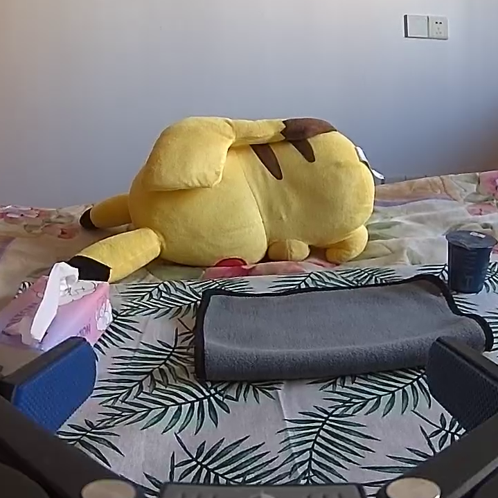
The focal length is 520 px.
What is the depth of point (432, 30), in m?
1.72
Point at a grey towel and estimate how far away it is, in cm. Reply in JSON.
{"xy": [330, 330], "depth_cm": 53.2}
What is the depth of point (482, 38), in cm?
174.0
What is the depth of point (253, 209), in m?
0.77
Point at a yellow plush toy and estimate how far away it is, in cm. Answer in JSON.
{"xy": [253, 193], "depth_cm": 77.6}
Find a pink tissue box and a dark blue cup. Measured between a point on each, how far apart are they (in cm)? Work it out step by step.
Pink tissue box: at (46, 318), depth ≈ 43.6 cm
Dark blue cup: at (469, 261), depth ≈ 60.8 cm
Difference in the image plane ≈ 45.7 cm
Depth difference = 60.8 − 43.6 = 17.2 cm
Total distance = √(difference in the image plane² + depth difference²) = √(45.7² + 17.2²) = 48.8 cm
